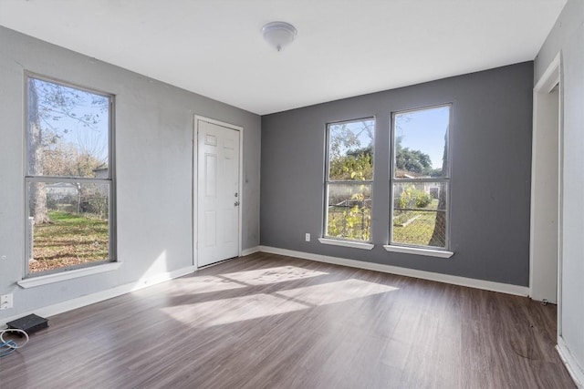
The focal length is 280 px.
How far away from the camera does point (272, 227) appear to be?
5.01m

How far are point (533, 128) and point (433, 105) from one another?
1046 millimetres

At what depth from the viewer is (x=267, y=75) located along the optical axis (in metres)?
3.31

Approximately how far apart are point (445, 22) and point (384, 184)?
80.6 inches

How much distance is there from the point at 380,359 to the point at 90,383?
6.03 feet

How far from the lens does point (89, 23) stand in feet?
7.47

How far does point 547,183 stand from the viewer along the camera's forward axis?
280cm

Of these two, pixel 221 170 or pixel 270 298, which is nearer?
pixel 270 298

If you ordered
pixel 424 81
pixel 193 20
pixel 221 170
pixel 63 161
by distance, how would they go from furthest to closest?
pixel 221 170
pixel 424 81
pixel 63 161
pixel 193 20

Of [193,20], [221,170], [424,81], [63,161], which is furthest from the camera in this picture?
[221,170]

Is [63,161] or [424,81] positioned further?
[424,81]

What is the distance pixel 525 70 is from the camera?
2.97 metres

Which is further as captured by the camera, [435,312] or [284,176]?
[284,176]

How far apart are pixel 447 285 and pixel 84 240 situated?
13.4ft

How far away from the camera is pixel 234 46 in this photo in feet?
8.66

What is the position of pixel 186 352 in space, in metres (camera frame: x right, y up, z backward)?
(-0.76, -1.13, -1.99)

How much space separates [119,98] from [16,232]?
1.61 metres

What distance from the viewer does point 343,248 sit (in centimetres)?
424

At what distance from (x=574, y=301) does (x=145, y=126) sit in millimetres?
4134

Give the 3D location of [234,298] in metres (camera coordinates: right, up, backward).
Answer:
(-0.61, -1.11, -2.95)

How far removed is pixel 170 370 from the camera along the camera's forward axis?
179cm

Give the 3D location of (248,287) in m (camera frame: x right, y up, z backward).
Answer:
(-0.51, -1.10, -3.27)

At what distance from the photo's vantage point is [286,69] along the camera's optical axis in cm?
315
